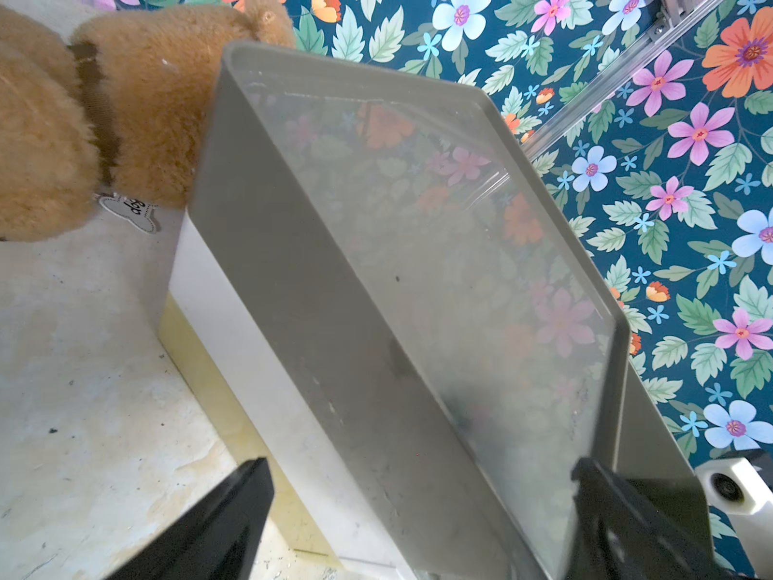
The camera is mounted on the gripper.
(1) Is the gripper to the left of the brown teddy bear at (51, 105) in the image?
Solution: no
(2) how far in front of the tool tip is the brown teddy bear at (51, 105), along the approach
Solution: 111 millimetres
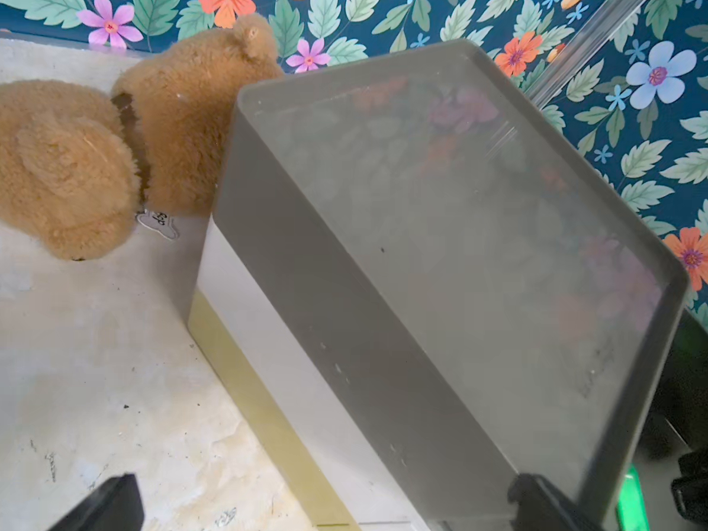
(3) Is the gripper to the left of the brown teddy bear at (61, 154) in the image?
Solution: no
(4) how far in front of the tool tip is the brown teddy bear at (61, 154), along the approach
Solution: 172 millimetres
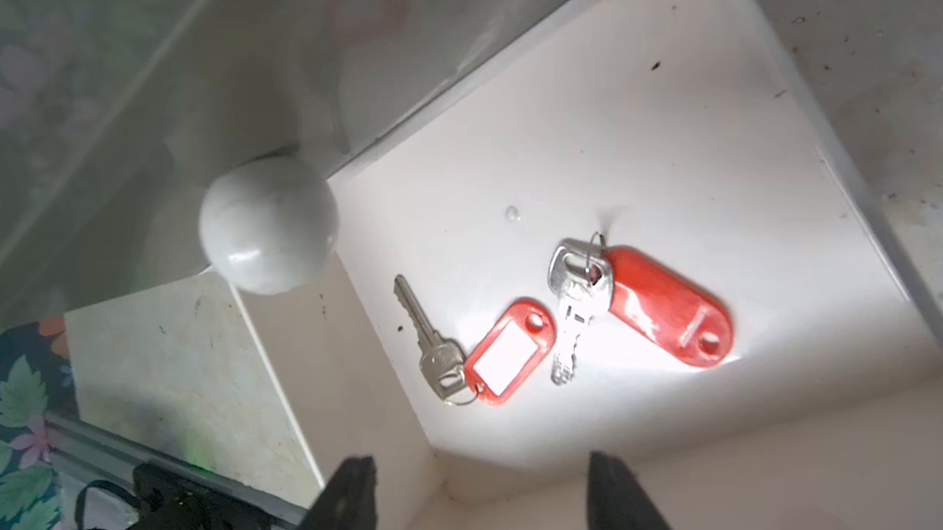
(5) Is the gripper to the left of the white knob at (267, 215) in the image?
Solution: no
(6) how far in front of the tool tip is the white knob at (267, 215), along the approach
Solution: 29 millimetres
